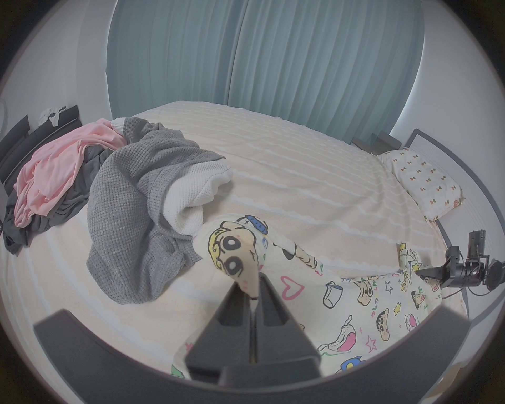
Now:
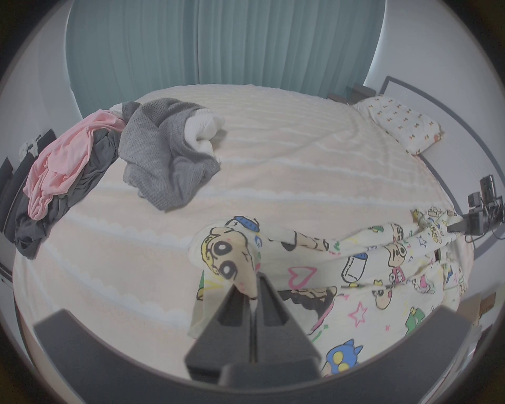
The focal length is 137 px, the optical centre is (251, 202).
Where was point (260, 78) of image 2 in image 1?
[288, 111]
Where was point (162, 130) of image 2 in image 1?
[141, 189]
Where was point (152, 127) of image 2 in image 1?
[125, 187]
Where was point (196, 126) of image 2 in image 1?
[182, 198]
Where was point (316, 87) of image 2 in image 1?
[342, 130]
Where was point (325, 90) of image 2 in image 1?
[350, 134]
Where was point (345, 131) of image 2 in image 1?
[370, 197]
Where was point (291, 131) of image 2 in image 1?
[311, 197]
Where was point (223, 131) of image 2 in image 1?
[230, 184]
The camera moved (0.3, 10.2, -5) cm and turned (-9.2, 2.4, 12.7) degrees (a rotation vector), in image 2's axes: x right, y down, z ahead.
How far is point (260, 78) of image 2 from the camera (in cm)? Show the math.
Same point in image 1: (288, 111)
Lens distortion: too large to triangulate
Depth by eye ≈ 97.0 cm
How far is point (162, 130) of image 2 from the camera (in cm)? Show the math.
Same point in image 1: (141, 189)
Lens distortion: too large to triangulate
Depth by eye ≈ 17.0 cm
